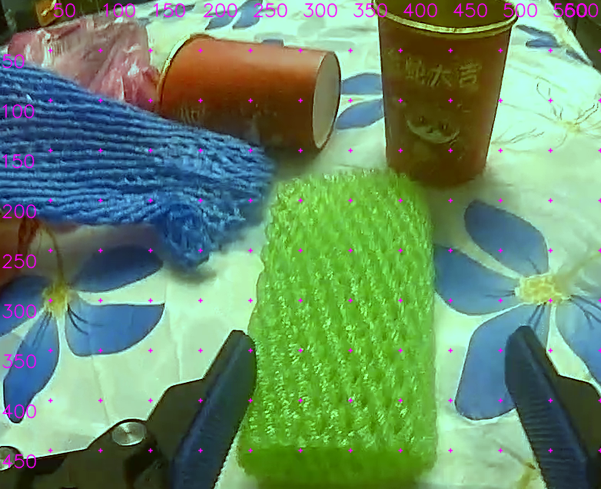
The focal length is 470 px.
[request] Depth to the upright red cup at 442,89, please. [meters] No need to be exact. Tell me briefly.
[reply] The depth of the upright red cup at 442,89 is 0.18m.
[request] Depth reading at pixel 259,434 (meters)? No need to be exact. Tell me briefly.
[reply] By my estimate, pixel 259,434 is 0.11m from the camera.
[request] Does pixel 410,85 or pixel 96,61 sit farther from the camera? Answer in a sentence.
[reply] Looking at pixel 410,85 and pixel 96,61, the one further back is pixel 96,61.
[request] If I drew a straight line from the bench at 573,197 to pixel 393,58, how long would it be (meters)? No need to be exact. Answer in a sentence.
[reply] The estimated distance from pixel 393,58 to the bench at 573,197 is 0.11m.
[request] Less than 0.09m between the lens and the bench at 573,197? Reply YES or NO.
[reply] NO
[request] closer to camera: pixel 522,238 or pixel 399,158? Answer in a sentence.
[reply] Of pixel 522,238 and pixel 399,158, the shallower in depth is pixel 522,238.
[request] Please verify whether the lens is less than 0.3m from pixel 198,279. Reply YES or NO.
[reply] YES
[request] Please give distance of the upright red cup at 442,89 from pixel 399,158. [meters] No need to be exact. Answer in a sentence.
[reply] The upright red cup at 442,89 and pixel 399,158 sit about 0.05m from each other.
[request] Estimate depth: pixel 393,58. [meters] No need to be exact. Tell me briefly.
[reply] Measured from the camera, pixel 393,58 is 0.18m away.
